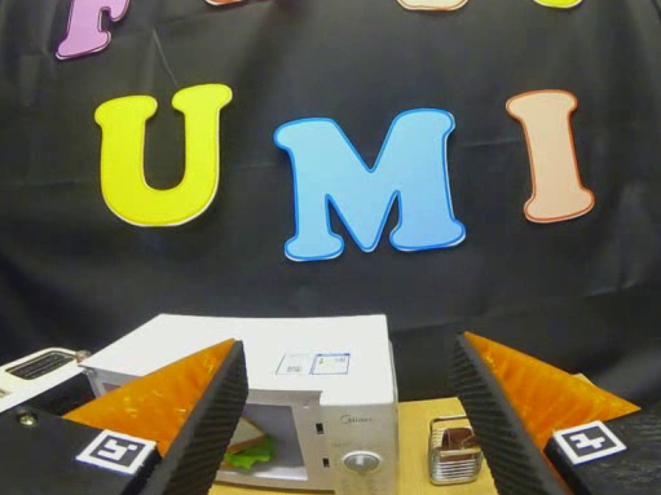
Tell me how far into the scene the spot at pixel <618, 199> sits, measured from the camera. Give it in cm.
72 centimeters
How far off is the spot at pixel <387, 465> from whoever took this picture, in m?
0.43 meters
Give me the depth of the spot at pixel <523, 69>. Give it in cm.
70 centimeters
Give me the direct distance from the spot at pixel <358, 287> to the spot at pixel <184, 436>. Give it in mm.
687 millimeters
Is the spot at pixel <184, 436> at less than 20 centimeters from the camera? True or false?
true
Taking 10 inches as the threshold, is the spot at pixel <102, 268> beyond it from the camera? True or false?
true
